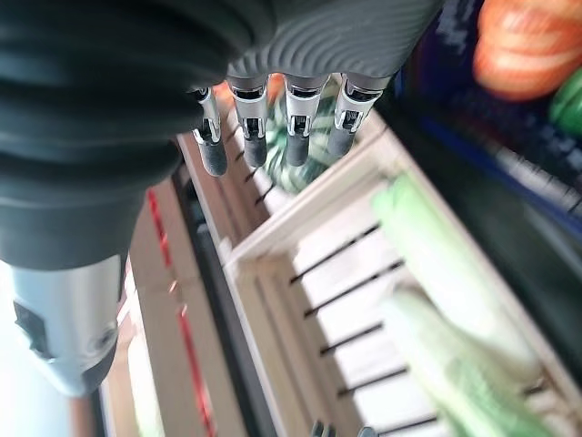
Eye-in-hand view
From the viewpoint of this photo, point x=156, y=256 is 58.0 centimeters away.
From the viewpoint of this photo, point x=76, y=291 is 7.2 centimeters away.
Point x=440, y=44 has a depth from the camera of 48.5 centimeters.
The photo places point x=373, y=384 at a depth of 54.5 centimeters.
Seen from the camera, point x=340, y=46 lies at a depth of 8.1 centimeters.
Of the pair point x=317, y=74 and point x=313, y=390, the one farther out is point x=313, y=390.
